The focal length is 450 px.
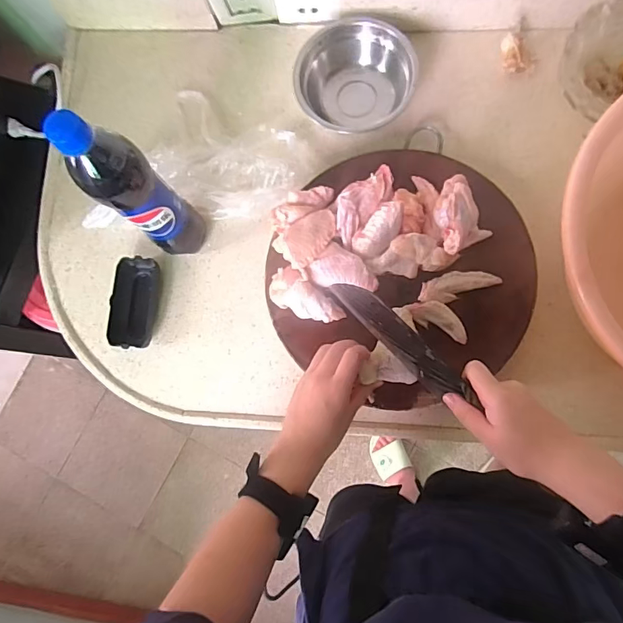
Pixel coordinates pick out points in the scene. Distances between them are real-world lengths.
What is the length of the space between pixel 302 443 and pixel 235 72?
512 millimetres

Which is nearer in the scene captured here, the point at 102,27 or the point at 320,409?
the point at 320,409

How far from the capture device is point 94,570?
52.23 inches

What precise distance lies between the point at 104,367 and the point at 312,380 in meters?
0.30

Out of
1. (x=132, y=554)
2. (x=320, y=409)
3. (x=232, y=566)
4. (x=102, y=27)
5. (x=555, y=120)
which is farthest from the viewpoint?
(x=132, y=554)

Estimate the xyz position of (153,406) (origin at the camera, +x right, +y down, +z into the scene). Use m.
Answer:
(-0.191, 0.119, 0.562)

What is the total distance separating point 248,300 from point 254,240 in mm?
79

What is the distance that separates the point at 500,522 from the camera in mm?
452

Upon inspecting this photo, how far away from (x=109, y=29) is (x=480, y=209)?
56.5 centimetres

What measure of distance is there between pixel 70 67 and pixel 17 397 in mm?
1181

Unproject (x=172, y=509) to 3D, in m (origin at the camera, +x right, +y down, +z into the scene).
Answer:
(-0.409, 0.596, 1.341)

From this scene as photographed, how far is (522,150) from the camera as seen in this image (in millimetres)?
555

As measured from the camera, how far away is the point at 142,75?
665mm

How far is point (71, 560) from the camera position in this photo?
136.1cm

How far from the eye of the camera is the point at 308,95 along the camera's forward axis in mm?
594

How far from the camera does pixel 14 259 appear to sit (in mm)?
706

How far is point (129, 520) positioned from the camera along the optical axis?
134.5 centimetres

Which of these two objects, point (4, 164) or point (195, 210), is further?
point (4, 164)

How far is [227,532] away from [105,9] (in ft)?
2.21

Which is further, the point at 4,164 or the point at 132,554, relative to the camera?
the point at 132,554

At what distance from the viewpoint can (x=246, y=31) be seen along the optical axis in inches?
25.92

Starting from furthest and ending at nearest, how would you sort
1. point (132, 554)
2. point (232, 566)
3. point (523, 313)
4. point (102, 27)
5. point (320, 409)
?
1. point (132, 554)
2. point (102, 27)
3. point (523, 313)
4. point (320, 409)
5. point (232, 566)

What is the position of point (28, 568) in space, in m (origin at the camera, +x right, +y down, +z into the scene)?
(-0.858, 0.792, 1.395)
